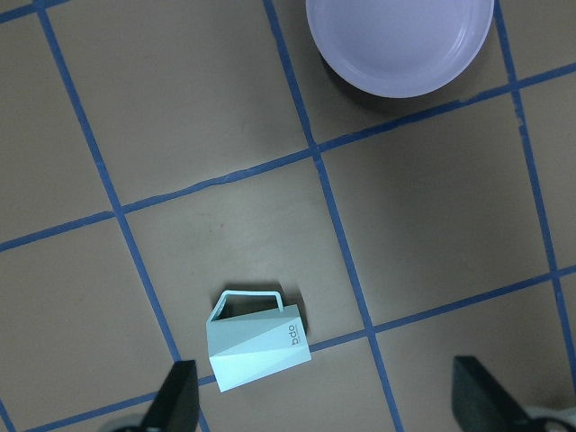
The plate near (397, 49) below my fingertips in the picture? No.
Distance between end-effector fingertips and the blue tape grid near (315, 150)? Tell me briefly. 0.357 m in a straight line.
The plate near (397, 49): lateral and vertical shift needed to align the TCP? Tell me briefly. The offset is 0.105 m to the right and 0.210 m up.
